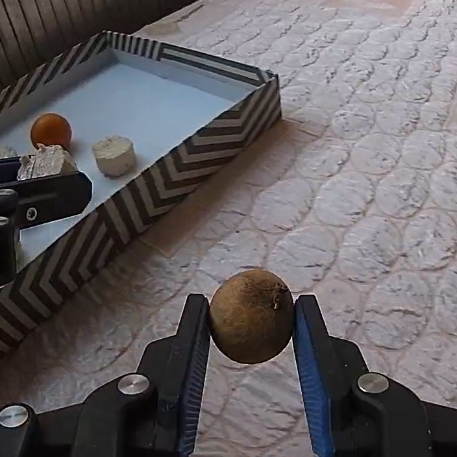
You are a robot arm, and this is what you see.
Set the gripper width for the brown round fruit near (252,306): how wide is it? Report lengths in centimeters. Answer in JSON.

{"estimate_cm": 2.3}

Do you think the striped tray near (39,289) or the brown round fruit near (252,306) is closer to the camera? Answer in JSON.

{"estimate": "brown round fruit"}

